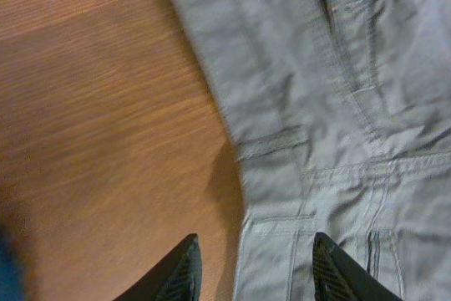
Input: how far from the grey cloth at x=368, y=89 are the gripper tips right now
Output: Roughly 6.3in.
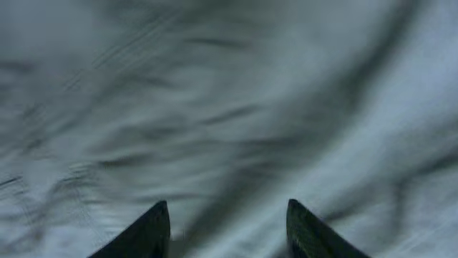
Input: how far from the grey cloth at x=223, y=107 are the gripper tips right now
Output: Roughly 3.1in.
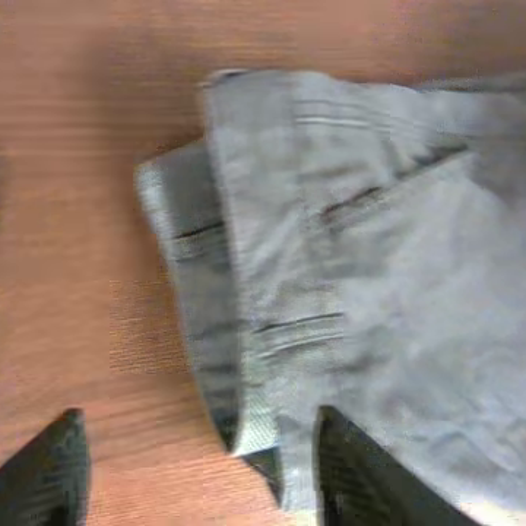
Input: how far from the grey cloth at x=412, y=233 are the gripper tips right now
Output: Roughly 9.7in.
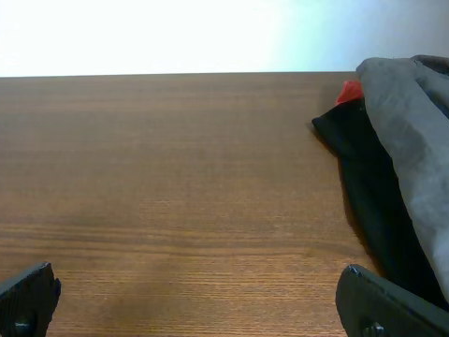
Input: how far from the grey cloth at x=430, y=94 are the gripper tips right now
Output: Roughly 14.4in.
